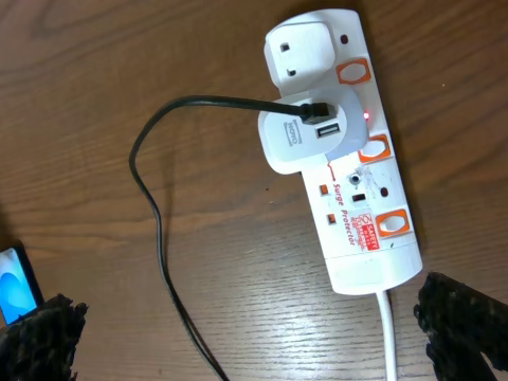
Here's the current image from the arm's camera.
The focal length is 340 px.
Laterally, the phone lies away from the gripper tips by 27.9 cm left.
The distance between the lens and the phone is 41.8 cm.
